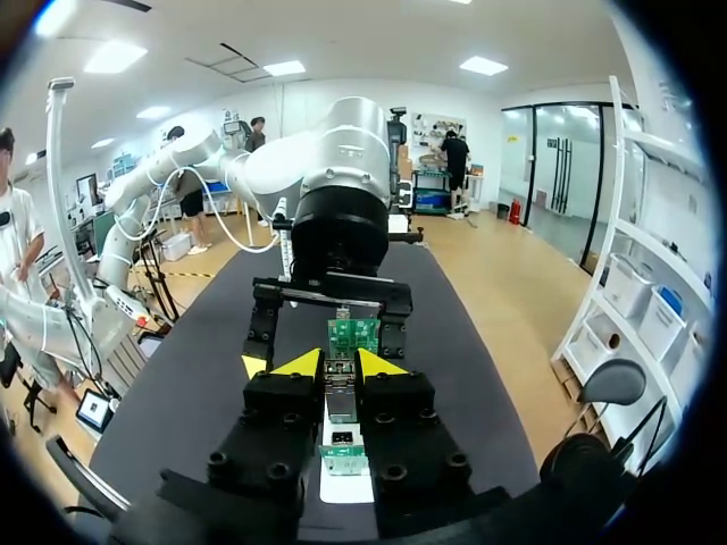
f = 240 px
(1) Out of pixel x=247, y=302 and pixel x=285, y=125, which one is the farther away?
Solution: Pixel x=285, y=125.
(2) Depth comparison between pixel x=486, y=145 and pixel x=402, y=156: which is farther?
Solution: Pixel x=486, y=145.
(3) Could you estimate how far pixel x=280, y=105 is from the camera?
Solution: 3.24 meters.
(4) Out of pixel x=519, y=164 and pixel x=356, y=107, which one is the farther away?
Solution: Pixel x=519, y=164.
